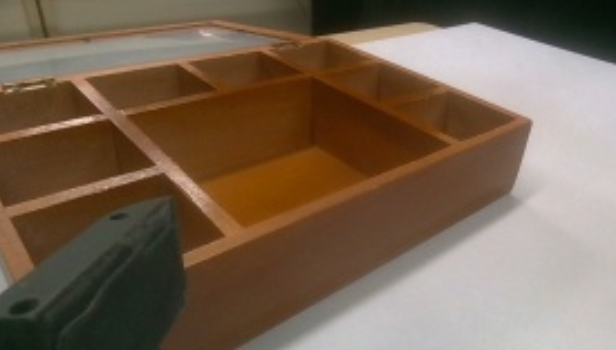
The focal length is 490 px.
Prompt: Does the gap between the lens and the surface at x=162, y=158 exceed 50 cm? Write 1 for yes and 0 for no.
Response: 0

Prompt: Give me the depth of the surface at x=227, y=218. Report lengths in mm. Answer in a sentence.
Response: The surface at x=227, y=218 has a depth from the camera of 191 mm.

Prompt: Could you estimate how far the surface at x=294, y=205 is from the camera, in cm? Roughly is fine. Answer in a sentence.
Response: The surface at x=294, y=205 sits 28 cm from the camera.

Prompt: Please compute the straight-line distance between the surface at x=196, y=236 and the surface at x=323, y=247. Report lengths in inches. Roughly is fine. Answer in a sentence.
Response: Between the surface at x=196, y=236 and the surface at x=323, y=247, the distance is 2 in.

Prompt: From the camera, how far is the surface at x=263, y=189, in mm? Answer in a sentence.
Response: The estimated depth of the surface at x=263, y=189 from the camera is 292 mm.

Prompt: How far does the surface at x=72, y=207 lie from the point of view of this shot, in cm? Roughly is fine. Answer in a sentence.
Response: The estimated depth of the surface at x=72, y=207 from the camera is 20 cm.

